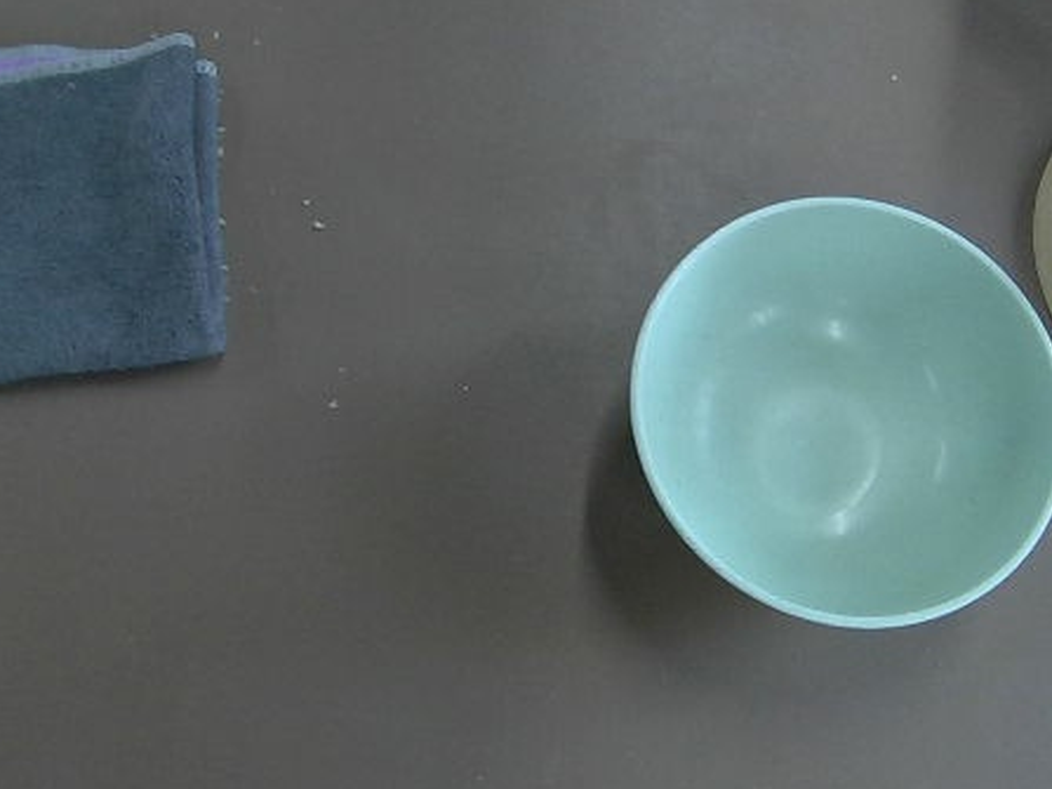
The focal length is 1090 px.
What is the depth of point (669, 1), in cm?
42.6
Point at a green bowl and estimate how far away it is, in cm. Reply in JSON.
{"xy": [855, 425], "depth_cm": 37.3}
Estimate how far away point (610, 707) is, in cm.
35.7
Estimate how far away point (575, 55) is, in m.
0.418
